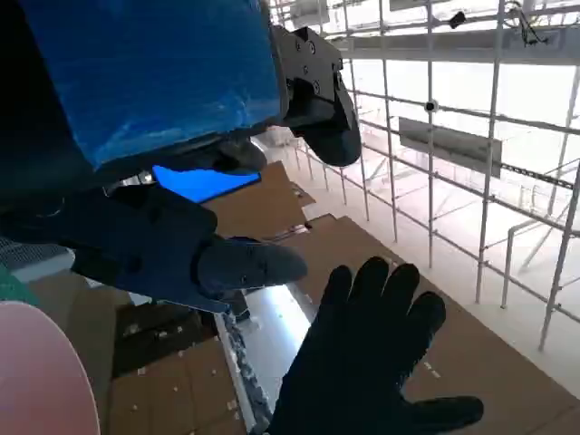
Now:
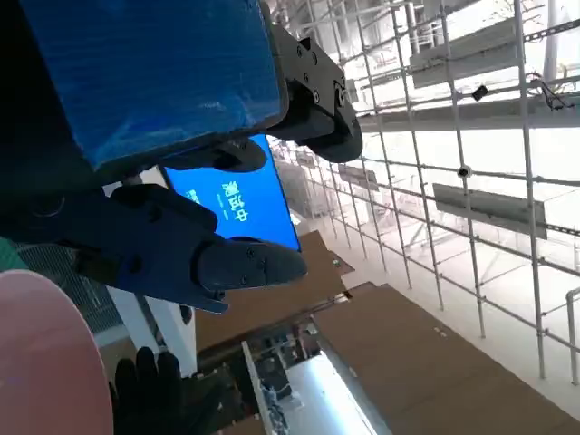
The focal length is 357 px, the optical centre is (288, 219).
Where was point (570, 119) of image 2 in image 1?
[541, 55]
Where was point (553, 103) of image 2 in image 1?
[528, 37]
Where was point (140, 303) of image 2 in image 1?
hidden
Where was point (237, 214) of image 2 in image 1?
hidden
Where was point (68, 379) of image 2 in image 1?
out of view
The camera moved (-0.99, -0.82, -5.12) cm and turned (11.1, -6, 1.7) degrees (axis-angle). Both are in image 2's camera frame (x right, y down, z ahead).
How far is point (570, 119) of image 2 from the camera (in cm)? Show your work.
Match in image 1: (541, 55)
Lens distortion: small
Without the rotation = (541, 55) rotated by (-11.1, 6, -1.7) degrees = (576, 115)
Disparity in x = 576 - 570 = 6 px, too small to triangulate
Depth ≈ 193.9 cm
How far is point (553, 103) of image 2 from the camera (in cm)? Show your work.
Match in image 1: (528, 37)
Lens distortion: small
Without the rotation = (528, 37) rotated by (-11.1, 6, -1.7) degrees = (559, 100)
Disparity in x = 559 - 553 = 6 px, too small to triangulate
Depth ≈ 200.7 cm
